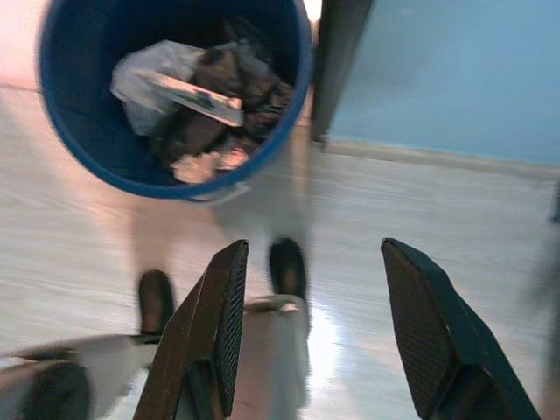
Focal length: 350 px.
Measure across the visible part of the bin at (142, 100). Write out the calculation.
Real size ≈ 27.8 cm
Edge pixels: (44, 100), (304, 100)
Apparent size = 304 - 44 = 260 px
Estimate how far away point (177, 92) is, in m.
0.452
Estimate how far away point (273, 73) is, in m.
0.513
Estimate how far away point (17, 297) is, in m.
0.667
